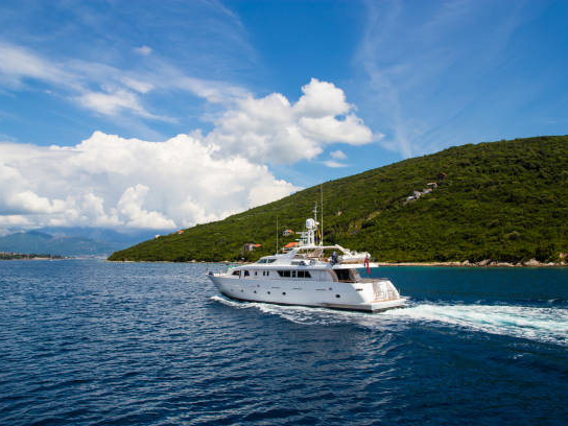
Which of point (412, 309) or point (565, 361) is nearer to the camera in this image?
point (565, 361)

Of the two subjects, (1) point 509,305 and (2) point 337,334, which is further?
(1) point 509,305

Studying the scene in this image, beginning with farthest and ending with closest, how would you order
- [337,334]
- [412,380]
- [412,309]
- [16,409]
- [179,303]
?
1. [179,303]
2. [412,309]
3. [337,334]
4. [412,380]
5. [16,409]

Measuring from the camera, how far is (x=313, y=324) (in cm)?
2862

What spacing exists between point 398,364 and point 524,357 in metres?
6.80

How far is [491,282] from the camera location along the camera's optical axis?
54010mm

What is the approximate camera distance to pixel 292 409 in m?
13.8

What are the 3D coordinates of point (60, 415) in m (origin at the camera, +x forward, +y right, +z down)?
(13.59, -8.55, 7.74)

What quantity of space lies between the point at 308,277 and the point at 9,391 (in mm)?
24220

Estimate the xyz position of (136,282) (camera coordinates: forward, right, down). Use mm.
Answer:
(69395, -28784, 13645)

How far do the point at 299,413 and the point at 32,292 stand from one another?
5356cm

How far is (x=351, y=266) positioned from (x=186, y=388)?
20314mm

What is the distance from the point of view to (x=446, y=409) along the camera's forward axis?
13.6m

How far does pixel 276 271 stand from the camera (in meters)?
37.2

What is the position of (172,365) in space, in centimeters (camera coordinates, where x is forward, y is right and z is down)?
(1911, -597, 824)

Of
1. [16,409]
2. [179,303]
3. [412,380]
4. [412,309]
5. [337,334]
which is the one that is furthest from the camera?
[179,303]

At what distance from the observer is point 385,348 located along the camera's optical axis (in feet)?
72.0

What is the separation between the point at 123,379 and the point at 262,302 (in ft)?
72.2

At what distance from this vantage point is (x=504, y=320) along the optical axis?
27645 mm

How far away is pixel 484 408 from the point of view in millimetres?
13549

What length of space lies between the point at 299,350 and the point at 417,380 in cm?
742

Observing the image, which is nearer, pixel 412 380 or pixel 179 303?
pixel 412 380

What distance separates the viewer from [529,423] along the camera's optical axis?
12.3 metres
